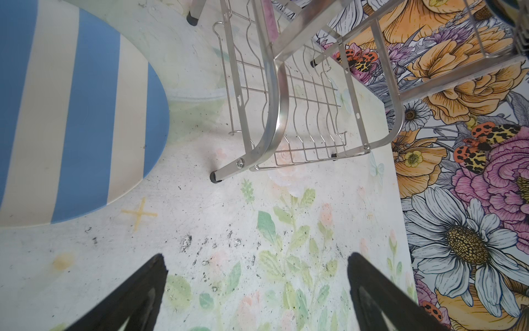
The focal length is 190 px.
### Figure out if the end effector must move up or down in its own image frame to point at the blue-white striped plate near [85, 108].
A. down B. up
B.

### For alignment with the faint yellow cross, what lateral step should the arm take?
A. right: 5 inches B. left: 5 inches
B.

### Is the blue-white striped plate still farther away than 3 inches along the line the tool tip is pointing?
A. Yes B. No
A.

